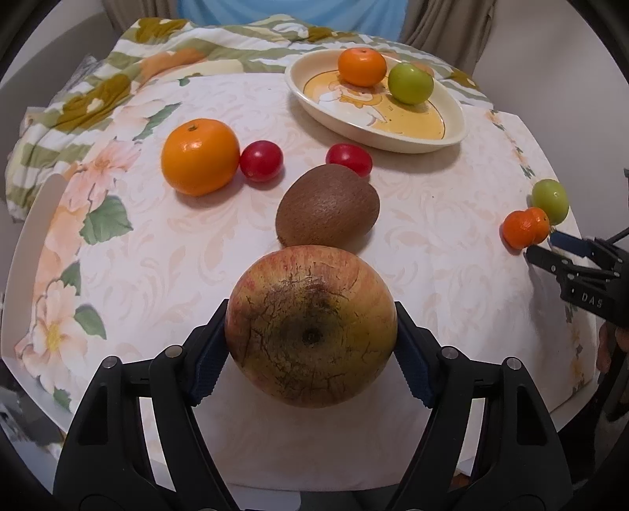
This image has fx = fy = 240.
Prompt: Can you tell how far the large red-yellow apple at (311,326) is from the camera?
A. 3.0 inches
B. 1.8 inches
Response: A

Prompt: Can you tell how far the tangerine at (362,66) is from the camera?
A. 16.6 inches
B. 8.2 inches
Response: B

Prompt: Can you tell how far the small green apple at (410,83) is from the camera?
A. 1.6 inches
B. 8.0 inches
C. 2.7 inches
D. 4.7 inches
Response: B

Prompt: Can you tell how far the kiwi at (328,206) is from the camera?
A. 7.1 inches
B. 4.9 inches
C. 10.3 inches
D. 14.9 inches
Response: B

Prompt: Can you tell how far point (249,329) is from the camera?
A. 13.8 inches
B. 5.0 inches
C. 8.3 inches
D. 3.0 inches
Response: D

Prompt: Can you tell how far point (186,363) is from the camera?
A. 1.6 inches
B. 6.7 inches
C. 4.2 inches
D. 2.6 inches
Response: D

